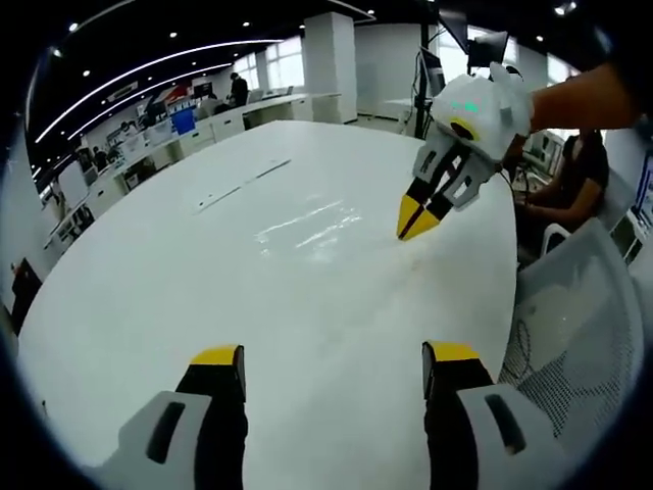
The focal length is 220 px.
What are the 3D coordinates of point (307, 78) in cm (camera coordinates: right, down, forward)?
(-55.1, -378.9, 378.9)

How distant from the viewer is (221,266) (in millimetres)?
289

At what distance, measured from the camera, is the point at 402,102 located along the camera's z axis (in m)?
1.777

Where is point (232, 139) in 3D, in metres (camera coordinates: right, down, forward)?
(-0.486, -0.516, 0.879)

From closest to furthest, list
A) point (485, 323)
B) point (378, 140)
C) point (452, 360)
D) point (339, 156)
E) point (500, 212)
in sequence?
point (452, 360), point (485, 323), point (500, 212), point (339, 156), point (378, 140)

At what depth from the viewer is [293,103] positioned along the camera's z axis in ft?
8.177

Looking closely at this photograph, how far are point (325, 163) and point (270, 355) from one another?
470mm

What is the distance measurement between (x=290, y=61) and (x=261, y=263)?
19.565 ft

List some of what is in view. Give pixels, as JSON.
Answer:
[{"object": "white counter", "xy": [143, 296]}]

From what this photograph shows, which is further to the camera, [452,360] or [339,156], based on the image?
[339,156]

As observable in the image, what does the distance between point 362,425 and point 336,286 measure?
16.3 cm

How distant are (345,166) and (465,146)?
14.48 inches

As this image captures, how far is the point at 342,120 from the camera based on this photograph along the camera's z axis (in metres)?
3.844

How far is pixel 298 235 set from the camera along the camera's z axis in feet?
1.087

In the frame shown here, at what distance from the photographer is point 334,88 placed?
3466 mm

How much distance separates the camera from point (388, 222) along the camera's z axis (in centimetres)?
34.5

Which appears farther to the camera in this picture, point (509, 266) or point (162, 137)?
point (162, 137)

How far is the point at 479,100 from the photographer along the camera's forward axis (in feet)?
0.335
